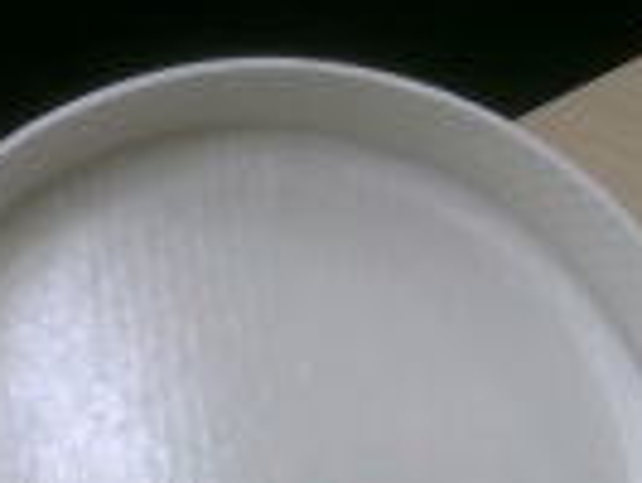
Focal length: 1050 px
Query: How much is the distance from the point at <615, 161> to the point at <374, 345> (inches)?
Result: roughly 14.9 in
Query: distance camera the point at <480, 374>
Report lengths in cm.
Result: roughly 8.6 cm
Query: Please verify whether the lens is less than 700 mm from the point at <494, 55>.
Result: no
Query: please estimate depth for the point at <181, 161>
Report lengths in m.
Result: roughly 0.090 m
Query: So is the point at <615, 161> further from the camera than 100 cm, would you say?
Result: no
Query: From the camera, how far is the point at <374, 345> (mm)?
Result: roughly 85 mm
